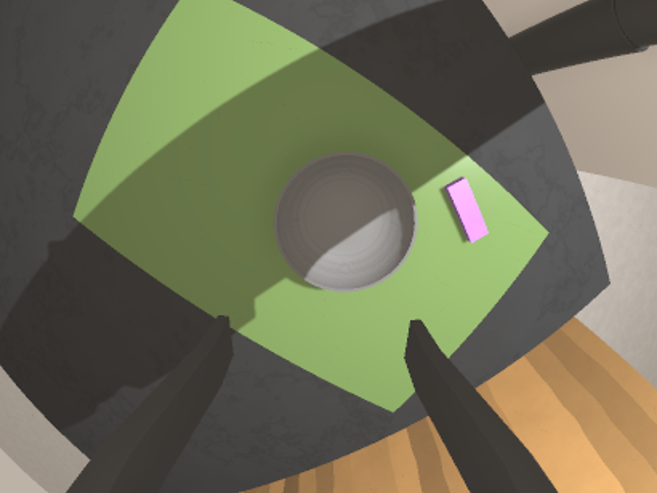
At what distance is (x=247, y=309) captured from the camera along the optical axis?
368 mm

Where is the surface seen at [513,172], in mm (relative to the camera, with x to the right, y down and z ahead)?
(200, -79, 324)

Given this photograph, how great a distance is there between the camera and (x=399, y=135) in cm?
31.3

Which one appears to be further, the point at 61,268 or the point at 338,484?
the point at 338,484

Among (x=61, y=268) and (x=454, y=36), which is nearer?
(x=454, y=36)

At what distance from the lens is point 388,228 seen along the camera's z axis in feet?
1.089

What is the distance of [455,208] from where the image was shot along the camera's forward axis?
327mm

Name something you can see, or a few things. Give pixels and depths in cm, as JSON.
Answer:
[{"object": "bowl", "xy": [345, 221], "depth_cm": 33.4}, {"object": "block", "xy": [467, 208], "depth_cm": 32.3}]

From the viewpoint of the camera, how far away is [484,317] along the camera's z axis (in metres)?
0.376

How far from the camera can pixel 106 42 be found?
27.3cm

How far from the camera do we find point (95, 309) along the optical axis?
1.219ft

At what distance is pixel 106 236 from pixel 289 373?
0.276m

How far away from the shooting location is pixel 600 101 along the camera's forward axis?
44.9cm

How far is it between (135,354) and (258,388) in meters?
0.174

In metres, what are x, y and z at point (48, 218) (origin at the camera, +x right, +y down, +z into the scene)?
(-0.360, -0.034, 0.333)

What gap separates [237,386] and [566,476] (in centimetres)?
52.0

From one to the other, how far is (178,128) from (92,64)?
146 mm
